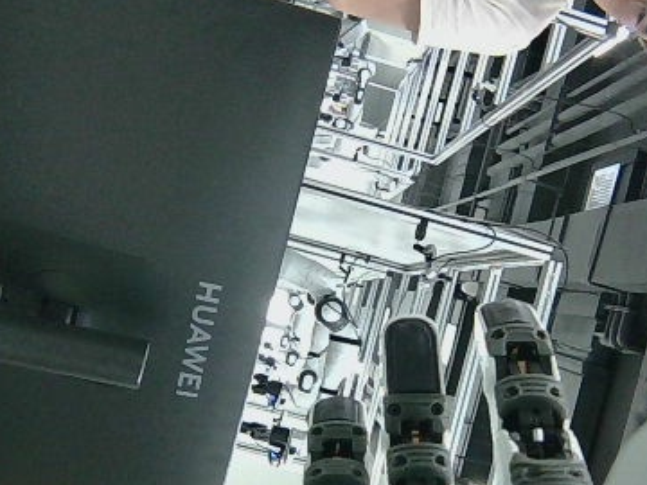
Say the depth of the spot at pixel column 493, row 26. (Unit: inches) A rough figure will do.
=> 60
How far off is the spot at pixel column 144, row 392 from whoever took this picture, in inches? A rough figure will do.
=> 27
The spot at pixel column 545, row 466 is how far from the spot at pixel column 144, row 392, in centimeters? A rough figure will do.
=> 54
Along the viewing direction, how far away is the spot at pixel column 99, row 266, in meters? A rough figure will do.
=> 0.65
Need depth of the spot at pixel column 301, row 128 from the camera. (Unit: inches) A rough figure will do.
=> 24
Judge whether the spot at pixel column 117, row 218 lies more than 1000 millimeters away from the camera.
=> no
